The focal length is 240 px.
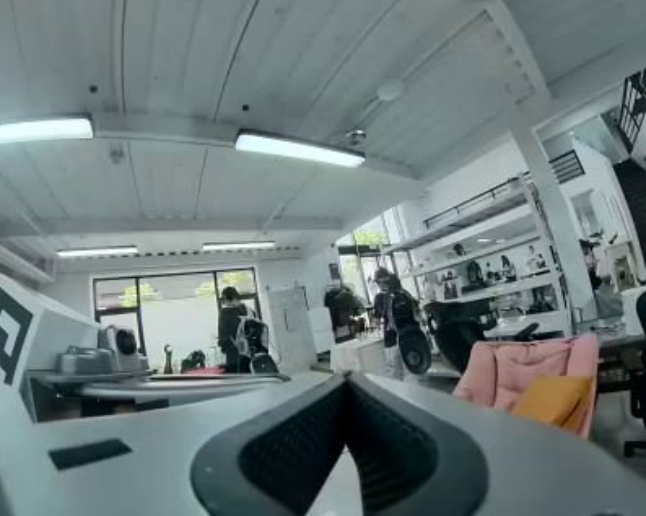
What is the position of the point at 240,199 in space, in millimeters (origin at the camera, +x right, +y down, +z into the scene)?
(-1166, -810, 3349)

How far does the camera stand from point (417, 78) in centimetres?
171.2

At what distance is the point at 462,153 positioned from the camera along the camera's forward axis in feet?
8.650

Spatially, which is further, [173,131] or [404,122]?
[404,122]

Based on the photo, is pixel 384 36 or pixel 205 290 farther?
pixel 205 290

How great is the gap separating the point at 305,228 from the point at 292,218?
29.6 cm

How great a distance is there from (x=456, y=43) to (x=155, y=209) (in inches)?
150.81

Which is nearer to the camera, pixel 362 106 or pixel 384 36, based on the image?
pixel 384 36

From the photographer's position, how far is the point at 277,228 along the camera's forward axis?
421.3 cm

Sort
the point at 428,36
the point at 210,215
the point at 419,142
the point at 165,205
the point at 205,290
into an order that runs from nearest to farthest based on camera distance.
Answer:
the point at 428,36 < the point at 419,142 < the point at 165,205 < the point at 210,215 < the point at 205,290

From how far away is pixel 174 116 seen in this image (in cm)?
173.1

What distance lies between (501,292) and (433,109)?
6.416ft

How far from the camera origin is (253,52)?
1.354 meters

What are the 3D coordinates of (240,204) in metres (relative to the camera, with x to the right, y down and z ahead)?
(-1.211, -0.772, 3.490)

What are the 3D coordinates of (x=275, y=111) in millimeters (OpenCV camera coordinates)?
(-427, -1248, 1927)

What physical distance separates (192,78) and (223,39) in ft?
1.274

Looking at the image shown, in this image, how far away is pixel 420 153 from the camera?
114.34 inches

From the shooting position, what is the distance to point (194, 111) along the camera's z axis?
5.705ft

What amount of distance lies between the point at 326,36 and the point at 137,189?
102.48 inches

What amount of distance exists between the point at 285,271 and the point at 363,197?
2.794 m

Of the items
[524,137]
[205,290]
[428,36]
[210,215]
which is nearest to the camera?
[428,36]

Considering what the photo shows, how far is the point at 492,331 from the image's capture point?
2104 mm

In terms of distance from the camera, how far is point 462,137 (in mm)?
2598
